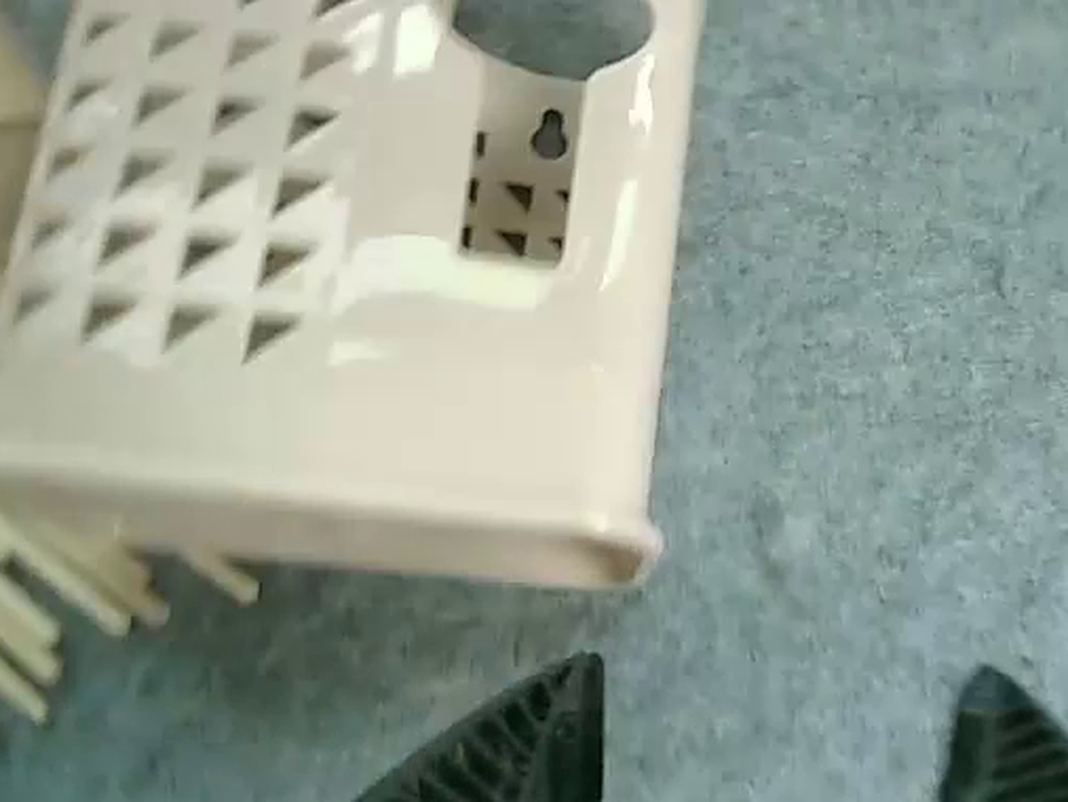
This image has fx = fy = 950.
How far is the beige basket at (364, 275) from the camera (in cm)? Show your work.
Real size ≈ 13.5 cm
Edges: (13, 243), (669, 298)
Size in pixels = √((669 - 13)² + (298 - 243)²) = 658 px
Distance = focal length × real size / size in pixels = 950 × 13.5 / 658 = 19.5 cm
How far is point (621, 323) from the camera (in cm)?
19.9
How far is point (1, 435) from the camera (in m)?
0.184
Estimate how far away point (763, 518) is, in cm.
26.2
